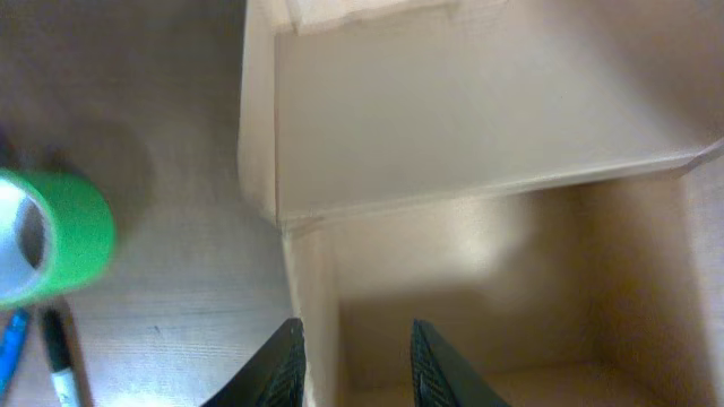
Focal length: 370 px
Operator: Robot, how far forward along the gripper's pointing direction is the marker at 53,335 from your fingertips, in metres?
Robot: 0.142
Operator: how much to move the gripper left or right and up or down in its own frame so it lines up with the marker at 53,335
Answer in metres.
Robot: 0.240 left and 0.142 down
